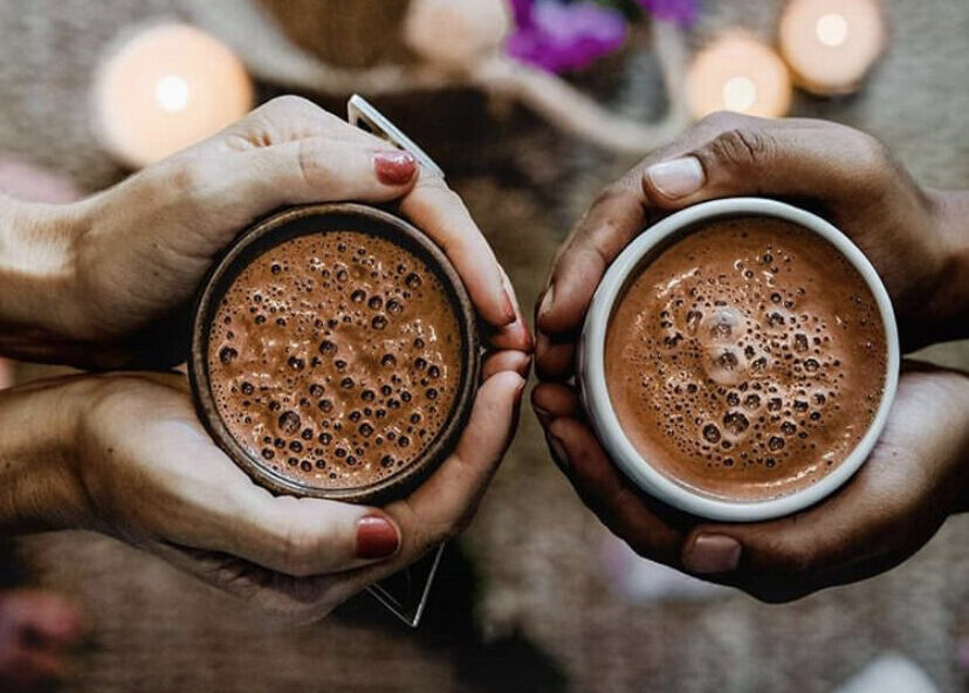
Question: Need depth of the dark brown mug seen at [313, 226] from the camera. A rough figure will do.
Answer: About 481mm.

Question: Say how far the white ceramic mug seen at [597, 362] is from the dark brown mug seen at [313, 226]. A rough figure will do.
Answer: About 95mm.

Question: distance camera the white ceramic mug seen at [597, 362]
A rough figure will do.
Answer: About 460mm.

